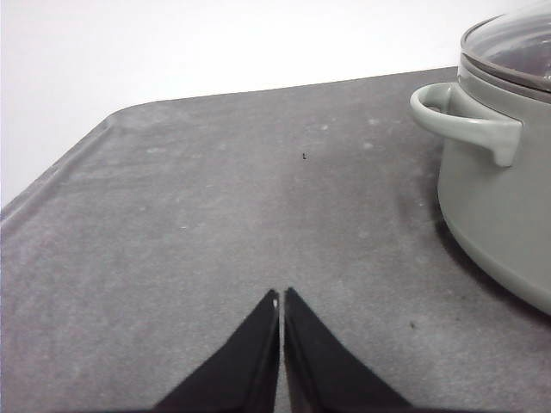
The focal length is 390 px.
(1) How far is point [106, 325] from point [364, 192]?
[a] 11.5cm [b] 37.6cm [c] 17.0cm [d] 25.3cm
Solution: d
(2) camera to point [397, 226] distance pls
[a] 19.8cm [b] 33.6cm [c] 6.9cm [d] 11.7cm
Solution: b
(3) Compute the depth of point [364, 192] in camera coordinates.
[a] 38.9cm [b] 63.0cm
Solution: a
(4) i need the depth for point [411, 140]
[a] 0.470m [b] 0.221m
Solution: a
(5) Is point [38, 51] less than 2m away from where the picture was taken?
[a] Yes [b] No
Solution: a
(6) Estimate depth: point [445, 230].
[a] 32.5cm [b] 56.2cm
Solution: a
